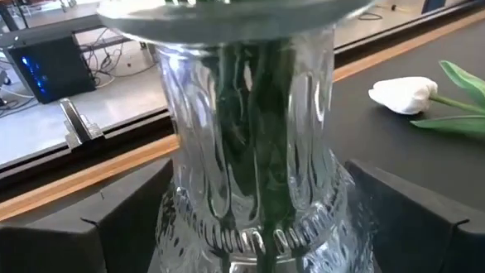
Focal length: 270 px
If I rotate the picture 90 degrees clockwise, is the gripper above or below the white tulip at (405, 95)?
above
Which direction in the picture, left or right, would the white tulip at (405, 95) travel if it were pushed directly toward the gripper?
left
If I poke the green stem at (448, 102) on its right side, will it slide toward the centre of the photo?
yes
